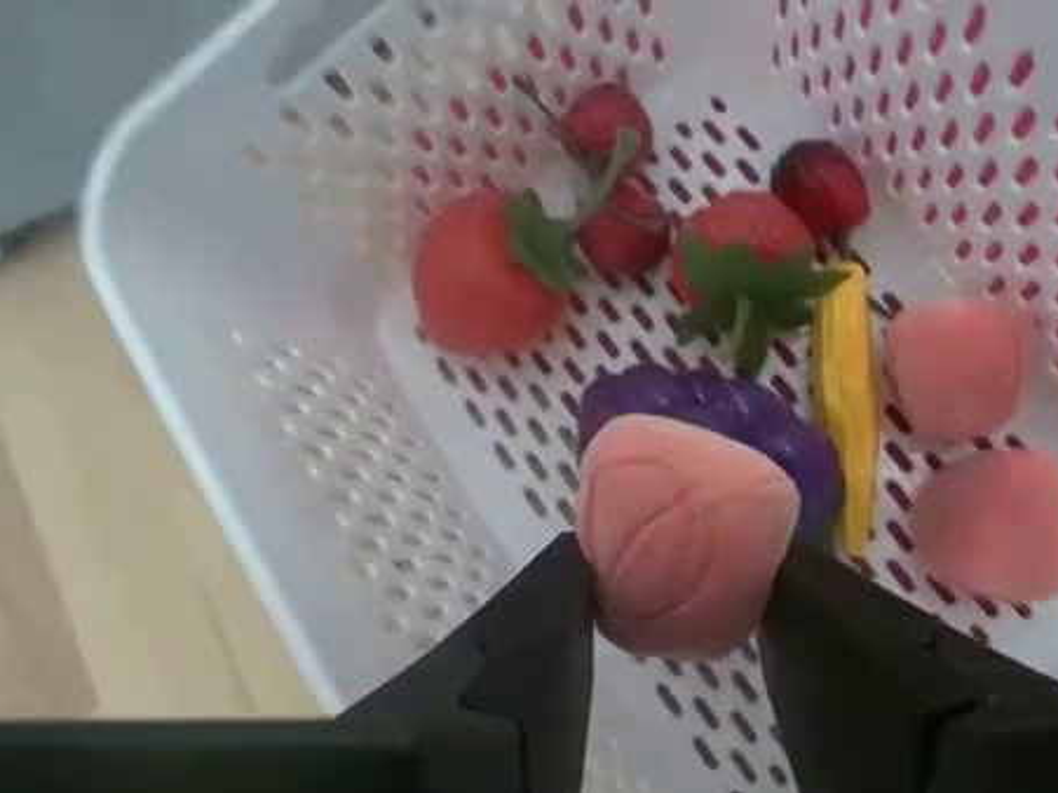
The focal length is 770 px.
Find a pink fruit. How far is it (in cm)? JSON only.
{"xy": [686, 538], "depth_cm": 9.1}
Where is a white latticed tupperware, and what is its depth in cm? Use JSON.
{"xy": [200, 141], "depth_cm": 13.9}
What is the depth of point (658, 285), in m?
0.193
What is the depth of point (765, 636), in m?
0.105
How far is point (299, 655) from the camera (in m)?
0.110
